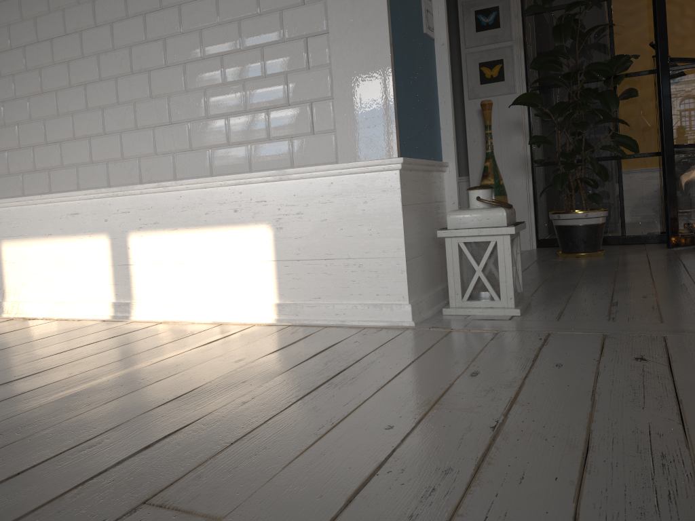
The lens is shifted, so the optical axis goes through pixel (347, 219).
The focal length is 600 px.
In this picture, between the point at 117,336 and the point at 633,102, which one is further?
the point at 633,102

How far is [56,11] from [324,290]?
182 cm

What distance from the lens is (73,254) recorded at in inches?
112

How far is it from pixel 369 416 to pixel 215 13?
69.5 inches

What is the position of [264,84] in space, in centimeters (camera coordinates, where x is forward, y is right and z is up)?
(231, -32, 52)

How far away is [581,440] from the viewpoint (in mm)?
1066

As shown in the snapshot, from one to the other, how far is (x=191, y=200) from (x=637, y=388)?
183cm

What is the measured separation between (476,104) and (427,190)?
2.44 meters

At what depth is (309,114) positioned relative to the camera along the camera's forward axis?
7.33 feet

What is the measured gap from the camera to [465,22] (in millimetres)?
4608

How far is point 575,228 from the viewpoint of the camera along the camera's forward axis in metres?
3.77

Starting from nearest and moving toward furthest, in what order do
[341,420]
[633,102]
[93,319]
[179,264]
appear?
1. [341,420]
2. [179,264]
3. [93,319]
4. [633,102]

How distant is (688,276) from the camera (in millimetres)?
2769

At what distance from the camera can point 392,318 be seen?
215 cm

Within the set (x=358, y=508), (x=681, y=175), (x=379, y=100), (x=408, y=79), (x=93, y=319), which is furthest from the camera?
(x=681, y=175)

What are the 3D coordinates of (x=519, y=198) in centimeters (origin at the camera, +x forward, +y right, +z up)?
(452, 129, 16)

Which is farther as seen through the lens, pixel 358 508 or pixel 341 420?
pixel 341 420

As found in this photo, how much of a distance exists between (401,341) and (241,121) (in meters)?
1.07

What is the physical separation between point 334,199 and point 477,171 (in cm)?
264

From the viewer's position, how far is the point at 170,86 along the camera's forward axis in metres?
2.51

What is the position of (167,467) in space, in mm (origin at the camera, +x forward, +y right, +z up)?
(1079, -324, -446)

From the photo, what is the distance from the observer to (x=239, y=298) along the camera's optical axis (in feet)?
8.03

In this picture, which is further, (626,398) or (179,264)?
(179,264)
